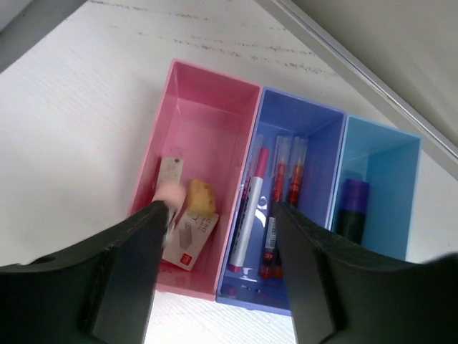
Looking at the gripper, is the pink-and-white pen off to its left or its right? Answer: Right.
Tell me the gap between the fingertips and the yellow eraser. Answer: 9.7 cm.
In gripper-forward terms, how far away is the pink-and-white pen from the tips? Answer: 7.4 cm.
